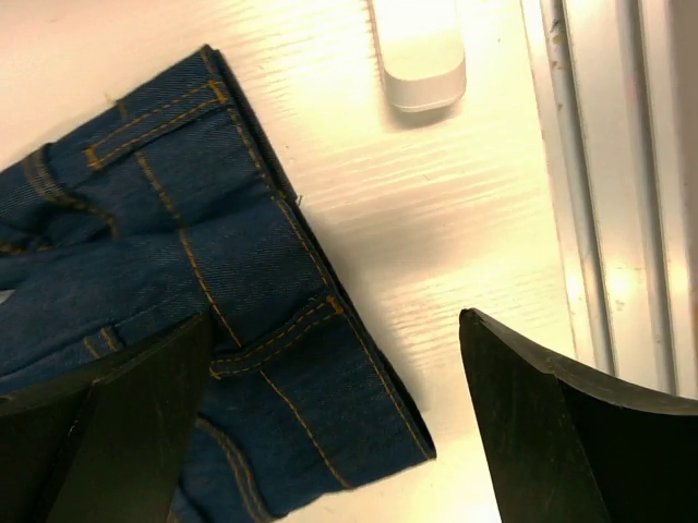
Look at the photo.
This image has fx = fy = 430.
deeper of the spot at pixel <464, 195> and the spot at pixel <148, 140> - The spot at pixel <464, 195>.
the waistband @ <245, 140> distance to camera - 160 mm.
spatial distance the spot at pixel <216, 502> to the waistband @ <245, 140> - 159 mm.
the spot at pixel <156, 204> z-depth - 163 mm.
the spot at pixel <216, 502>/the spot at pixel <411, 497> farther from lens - The spot at pixel <411, 497>.
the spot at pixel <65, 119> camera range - 186 mm.
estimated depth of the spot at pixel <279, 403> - 179 mm.
